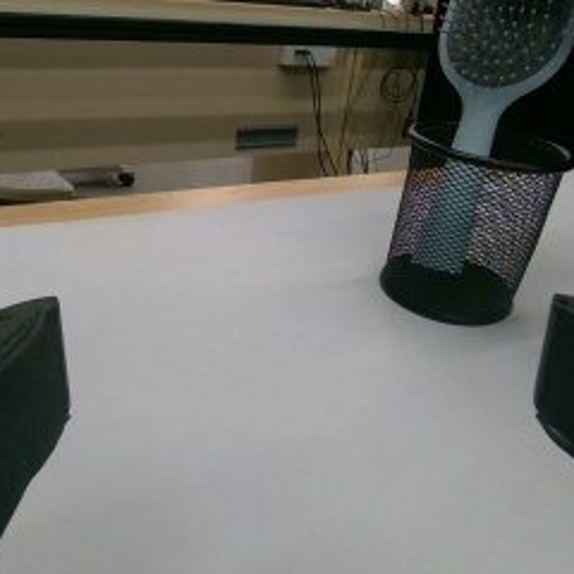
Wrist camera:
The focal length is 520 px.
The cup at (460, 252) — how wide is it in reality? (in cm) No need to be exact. 8 cm
